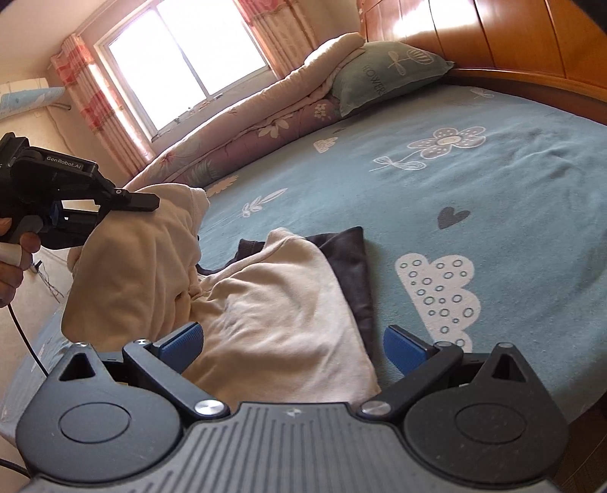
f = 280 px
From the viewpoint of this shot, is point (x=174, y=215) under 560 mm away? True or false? true
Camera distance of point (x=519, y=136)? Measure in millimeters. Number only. 322
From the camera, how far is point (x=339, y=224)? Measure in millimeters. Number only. 379
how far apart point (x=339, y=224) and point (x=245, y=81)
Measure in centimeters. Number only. 246.3
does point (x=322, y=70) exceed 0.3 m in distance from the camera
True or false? true
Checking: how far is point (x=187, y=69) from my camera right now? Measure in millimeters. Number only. 2139
